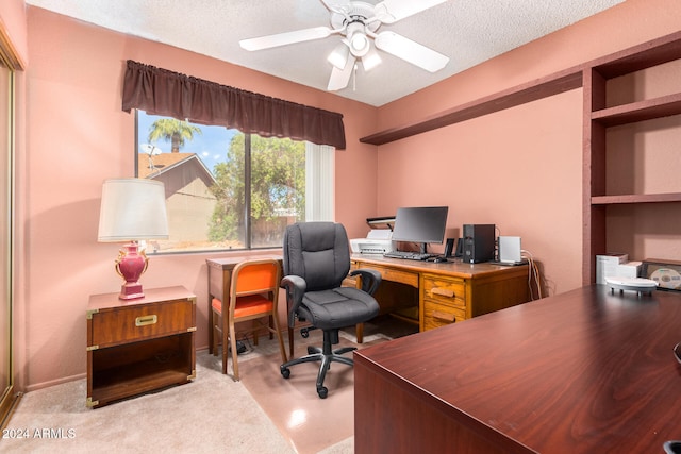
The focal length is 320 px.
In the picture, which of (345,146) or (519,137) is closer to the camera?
(519,137)

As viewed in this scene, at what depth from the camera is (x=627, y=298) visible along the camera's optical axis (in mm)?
1422

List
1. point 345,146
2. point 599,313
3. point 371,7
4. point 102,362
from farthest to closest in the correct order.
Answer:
point 345,146
point 102,362
point 371,7
point 599,313

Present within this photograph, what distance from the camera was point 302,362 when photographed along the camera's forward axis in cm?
223

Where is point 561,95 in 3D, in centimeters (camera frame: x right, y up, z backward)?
(159, 95, -228)

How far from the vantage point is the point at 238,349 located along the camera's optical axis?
2.67 meters

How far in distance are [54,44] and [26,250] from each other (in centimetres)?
139

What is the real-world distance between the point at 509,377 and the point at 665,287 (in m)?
1.61

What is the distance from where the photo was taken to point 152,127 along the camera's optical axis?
2555 millimetres

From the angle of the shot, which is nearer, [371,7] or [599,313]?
[599,313]

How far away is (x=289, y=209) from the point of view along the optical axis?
331cm

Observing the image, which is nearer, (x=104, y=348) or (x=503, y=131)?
(x=104, y=348)

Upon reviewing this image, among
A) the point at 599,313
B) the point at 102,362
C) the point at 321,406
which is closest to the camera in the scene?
the point at 599,313

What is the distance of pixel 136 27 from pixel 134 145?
834 mm

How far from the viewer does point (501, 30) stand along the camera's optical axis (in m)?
2.29

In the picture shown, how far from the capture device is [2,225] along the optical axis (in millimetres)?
1898

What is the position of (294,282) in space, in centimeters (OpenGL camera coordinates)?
(-30, -36, -207)

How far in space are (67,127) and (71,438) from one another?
1930mm

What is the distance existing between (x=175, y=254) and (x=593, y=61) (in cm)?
319

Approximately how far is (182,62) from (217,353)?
2416mm

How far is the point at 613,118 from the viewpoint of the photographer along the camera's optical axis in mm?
1882

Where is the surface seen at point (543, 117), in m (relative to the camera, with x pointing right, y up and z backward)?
(1.52, 0.82, -2.38)

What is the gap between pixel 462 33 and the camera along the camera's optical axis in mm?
2324
